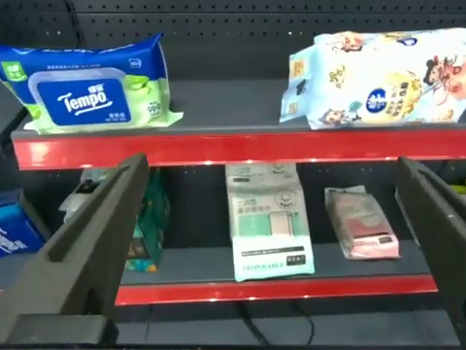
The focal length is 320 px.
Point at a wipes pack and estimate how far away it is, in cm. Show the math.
Position in the image: (397, 77)
Edge pixels: (388, 32), (391, 124)
Size in pixels = sqrt((391 - 388)^2 + (124 - 32)^2) = 92 px
True size: about 10.7 cm
Distance from the camera = focal length * true size / size in pixels = 320 * 10.7 / 92 = 37.2 cm
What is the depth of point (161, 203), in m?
0.727
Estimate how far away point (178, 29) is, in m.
0.603
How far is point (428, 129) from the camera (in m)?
0.401
